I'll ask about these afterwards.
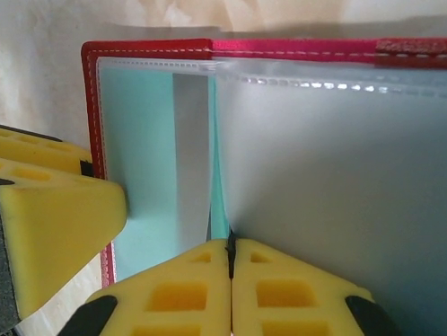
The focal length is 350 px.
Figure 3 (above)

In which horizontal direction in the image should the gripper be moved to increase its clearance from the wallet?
Left
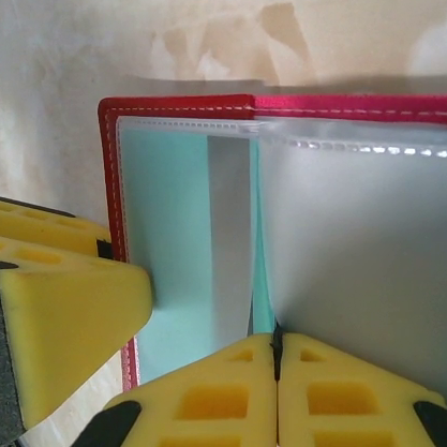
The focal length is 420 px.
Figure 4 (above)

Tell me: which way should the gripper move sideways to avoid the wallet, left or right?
Left
